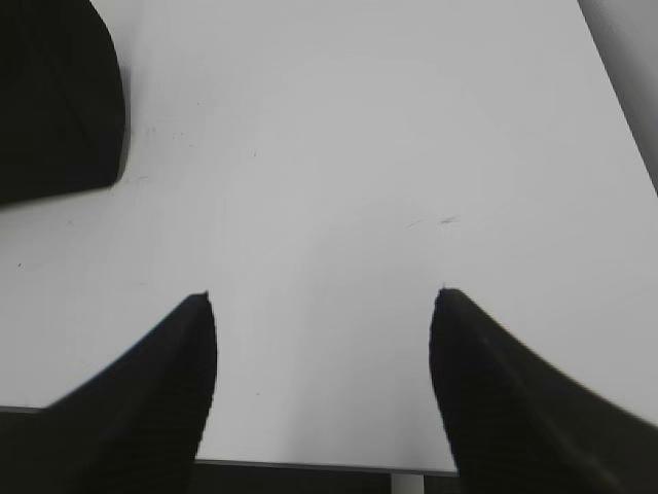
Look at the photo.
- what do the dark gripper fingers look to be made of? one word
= plastic
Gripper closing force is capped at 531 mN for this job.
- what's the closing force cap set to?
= 531 mN
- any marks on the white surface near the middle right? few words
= small faint dark scuffs
- Q: in the gripper frame, how should the end effector translate to align with the point at x=57, y=102 (m)? Use signs: + is right and down.
= [-0.176, -0.009]
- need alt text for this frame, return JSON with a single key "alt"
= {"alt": "Wrist camera view of a mostly bare white surface with two dark gripper fingers at the bottom and a black object at the upper left"}
- How far should the end effector advance along its axis to be level with the point at x=57, y=102 (m)?
= 0.251
